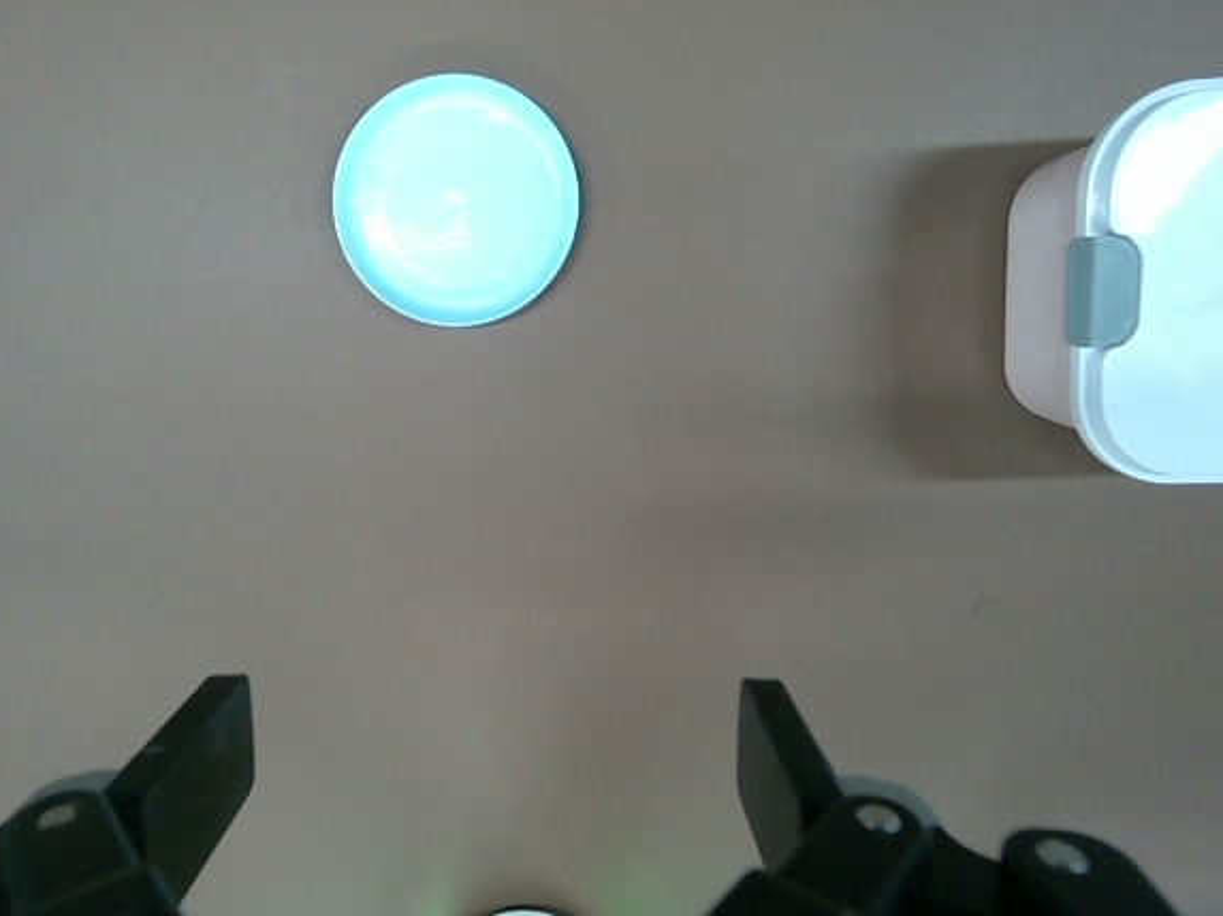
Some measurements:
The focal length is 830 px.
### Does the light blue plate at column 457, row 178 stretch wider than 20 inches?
No

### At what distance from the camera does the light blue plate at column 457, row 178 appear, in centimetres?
Depth: 62.7 centimetres.

